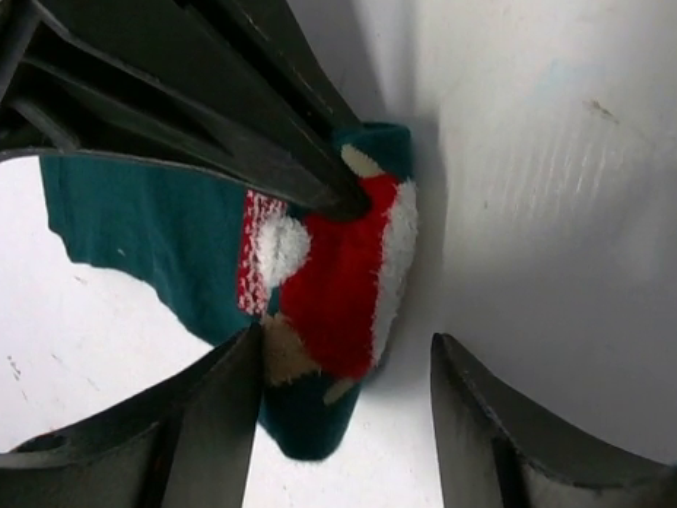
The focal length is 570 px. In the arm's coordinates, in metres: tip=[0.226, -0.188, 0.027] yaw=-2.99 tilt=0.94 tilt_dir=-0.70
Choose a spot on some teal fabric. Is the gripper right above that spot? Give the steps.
Teal fabric: pixel (162, 226)
Where the gripper would land: (347, 343)
Gap right in the image ≈ -0.095 m
Gap up in the image ≈ 0.021 m
Image right, in the arm's axes = (cos(yaw), sin(yaw)) = (cos(-2.99), sin(-2.99)) = (-0.989, -0.151)
Image up, in the arm's axes = (-sin(yaw), cos(yaw)) = (0.151, -0.989)
Move = gap right × image right + gap up × image up = -0.095 × (-0.989, -0.151) + 0.021 × (0.151, -0.989) = (0.097, -0.006) m
Goal = tip + move = (0.226, -0.188) + (0.097, -0.006) = (0.323, -0.194) m
Distance to move = √(0.097² + (-0.006)²) = 0.097 m
Lined up (within 0.02 m)? 0.097 ≥ 0.02, so no
